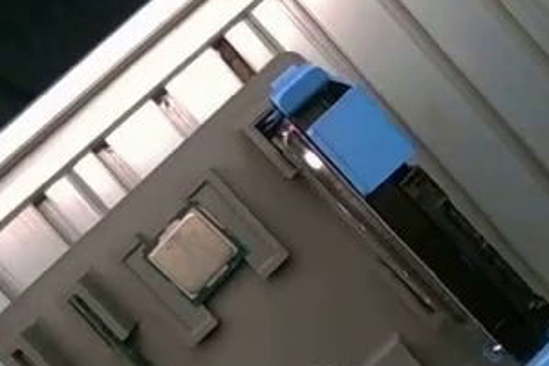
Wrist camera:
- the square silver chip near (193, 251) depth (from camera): 13 inches
